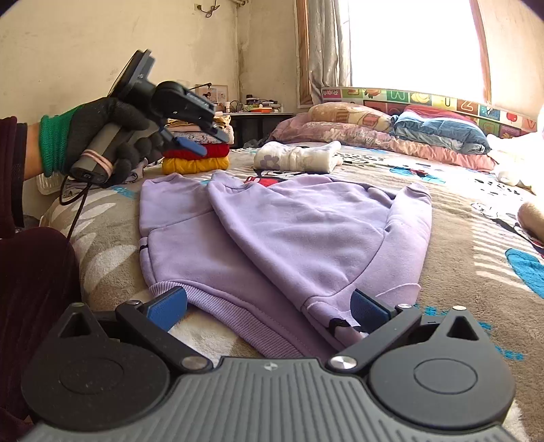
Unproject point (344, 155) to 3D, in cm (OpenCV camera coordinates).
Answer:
(30.3, -30.0, 96.8)

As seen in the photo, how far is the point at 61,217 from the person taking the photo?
15.85 inches

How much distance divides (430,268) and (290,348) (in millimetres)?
180

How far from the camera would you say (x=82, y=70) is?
1.193 meters

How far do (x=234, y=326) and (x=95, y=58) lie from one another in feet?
6.994

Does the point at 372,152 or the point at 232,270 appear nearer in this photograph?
the point at 232,270

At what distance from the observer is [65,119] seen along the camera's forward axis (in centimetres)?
18.4

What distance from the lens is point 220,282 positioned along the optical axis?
211mm

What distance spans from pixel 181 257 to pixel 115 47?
2085mm

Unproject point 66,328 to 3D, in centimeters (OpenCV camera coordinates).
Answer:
(-6.9, 3.4, 6.1)

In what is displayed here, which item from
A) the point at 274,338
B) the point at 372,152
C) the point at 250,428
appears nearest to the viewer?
the point at 250,428

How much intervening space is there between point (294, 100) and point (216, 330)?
2.218m

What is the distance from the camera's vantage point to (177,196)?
0.432 metres

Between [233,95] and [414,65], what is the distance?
66.97 inches

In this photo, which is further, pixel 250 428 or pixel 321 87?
pixel 321 87

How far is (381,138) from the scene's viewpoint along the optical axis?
3.990 feet

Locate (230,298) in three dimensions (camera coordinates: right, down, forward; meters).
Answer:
(-0.031, 0.053, 0.192)

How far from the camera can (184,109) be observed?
0.284 meters

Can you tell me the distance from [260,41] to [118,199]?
2317 millimetres

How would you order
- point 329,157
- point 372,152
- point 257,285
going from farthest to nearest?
point 372,152 > point 329,157 > point 257,285

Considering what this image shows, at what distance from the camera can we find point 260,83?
7.052 feet

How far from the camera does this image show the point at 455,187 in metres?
0.539

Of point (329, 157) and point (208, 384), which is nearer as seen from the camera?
point (208, 384)
